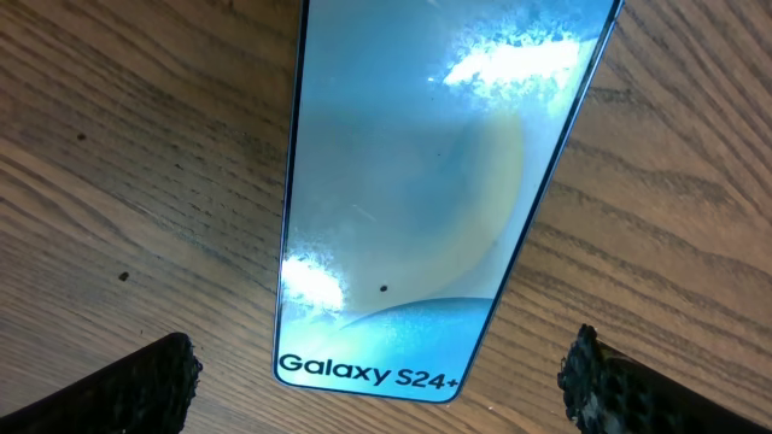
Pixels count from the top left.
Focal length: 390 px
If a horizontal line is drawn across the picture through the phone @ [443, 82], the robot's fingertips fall below it.
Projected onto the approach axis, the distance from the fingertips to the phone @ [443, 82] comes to 0.03 metres.
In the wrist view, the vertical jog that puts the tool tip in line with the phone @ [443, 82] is 0.06 metres up.
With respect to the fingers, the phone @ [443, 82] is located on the right.
